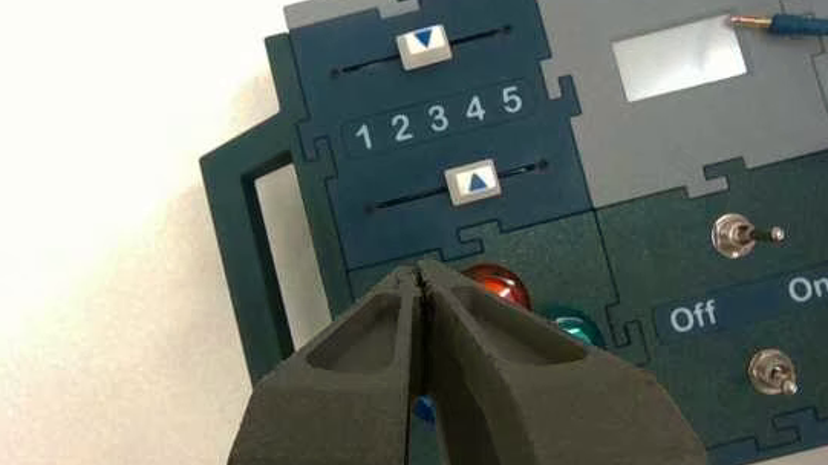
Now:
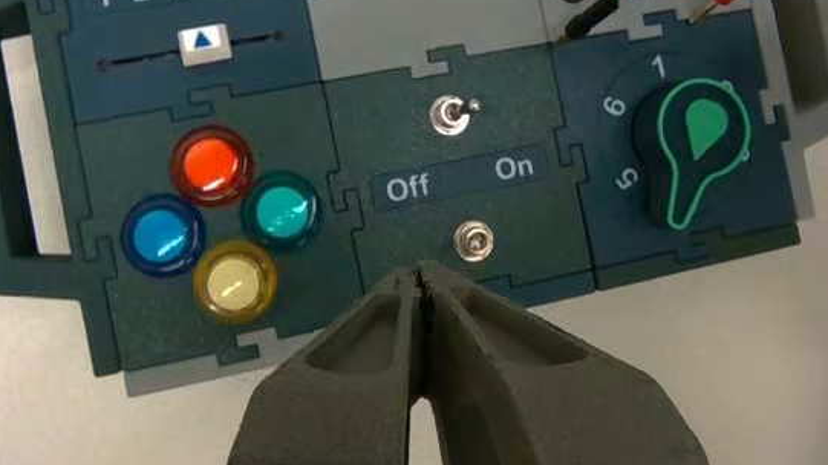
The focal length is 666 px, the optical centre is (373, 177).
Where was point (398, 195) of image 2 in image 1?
[683, 325]
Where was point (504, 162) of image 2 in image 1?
[797, 283]
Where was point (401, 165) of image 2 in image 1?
[684, 293]
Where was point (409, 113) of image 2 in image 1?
[689, 237]
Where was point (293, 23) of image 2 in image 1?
[558, 150]
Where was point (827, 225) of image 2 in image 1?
out of view
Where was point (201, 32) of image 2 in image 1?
[475, 175]
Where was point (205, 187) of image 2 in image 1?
hidden
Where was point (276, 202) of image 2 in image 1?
hidden
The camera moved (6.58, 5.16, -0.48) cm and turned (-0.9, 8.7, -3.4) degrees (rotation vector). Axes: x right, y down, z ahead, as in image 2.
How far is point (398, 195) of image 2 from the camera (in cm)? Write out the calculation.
Match in image 1: (683, 325)
Lens distortion: small
Corrected for the turn = (683, 325) rotated by (0.9, -8.7, 3.4) degrees = (558, 320)
Parallax in x = 558 − 398 = 160 px
Pixels from centre = 558 − 373 = 185 px
Depth = (focal length × move right − pixels from centre × move ahead) / parallax = (666 × 6.58 − 185 × (-0.48)) / 160 = (4382.28 − (-88.8)) / 160 = 4471.08 / 160 = 27.9 cm
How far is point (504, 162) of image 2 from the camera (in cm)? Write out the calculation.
Match in image 1: (797, 283)
Lens distortion: small
Corrected for the turn = (797, 283) rotated by (0.9, -8.7, 3.4) degrees = (660, 285)
Parallax in x = 660 − 504 = 156 px
Pixels from centre = 660 − 373 = 287 px
Depth = (focal length × move right − pixels from centre × move ahead) / parallax = (666 × 6.58 − 287 × (-0.48)) / 156 = (4382.28 − (-137.76)) / 156 = 4520.04 / 156 = 29.0 cm
